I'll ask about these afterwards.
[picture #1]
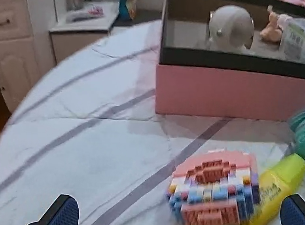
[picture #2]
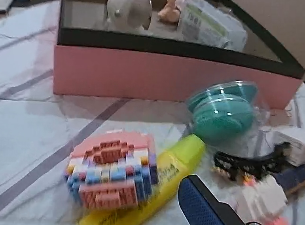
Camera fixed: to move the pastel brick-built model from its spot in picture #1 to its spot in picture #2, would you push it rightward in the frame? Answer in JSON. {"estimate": "no"}
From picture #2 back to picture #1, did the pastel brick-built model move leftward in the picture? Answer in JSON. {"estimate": "no"}
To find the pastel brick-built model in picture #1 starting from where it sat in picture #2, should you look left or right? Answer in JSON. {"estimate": "right"}
